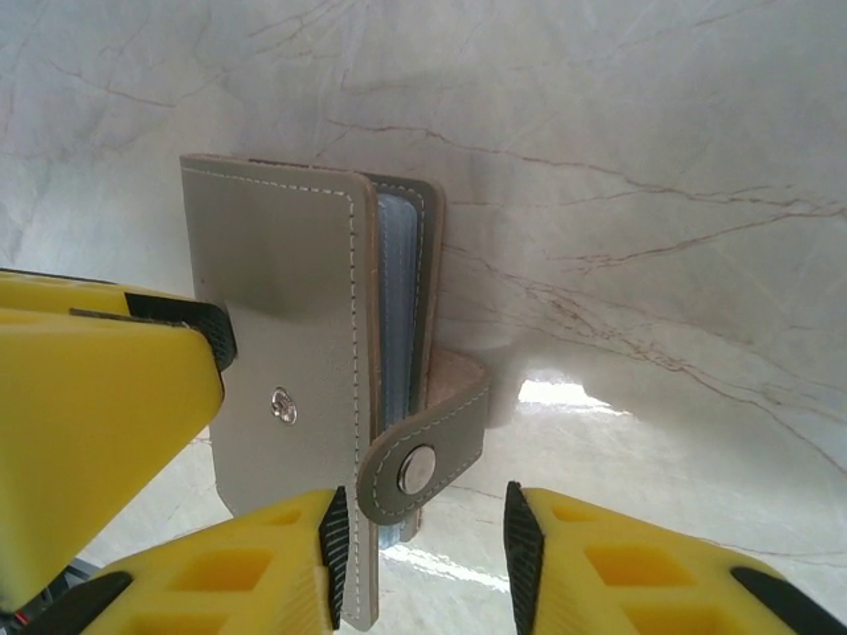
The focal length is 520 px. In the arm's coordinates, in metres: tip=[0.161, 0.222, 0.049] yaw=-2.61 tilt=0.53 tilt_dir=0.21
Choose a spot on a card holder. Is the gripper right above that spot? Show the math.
Card holder: at (319, 258)
Where the gripper would land: (476, 454)
Offset right in the image ≈ -0.026 m
Offset up in the image ≈ 0.043 m
Image right, in the arm's axes = (cos(yaw), sin(yaw)) = (cos(-2.61), sin(-2.61)) = (-0.862, -0.507)
Image up, in the arm's axes = (-sin(yaw), cos(yaw)) = (0.507, -0.862)
Move = offset right × image right + offset up × image up = -0.026 × (-0.862, -0.507) + 0.043 × (0.507, -0.862) = (0.044, -0.024) m
New position = tip + move = (0.161, 0.222) + (0.044, -0.024) = (0.205, 0.198) m
Length of the move = √(0.044² + (-0.024)²) = 0.050 m
Lined up (within 0.02 m)? 0.050 ≥ 0.02, so no
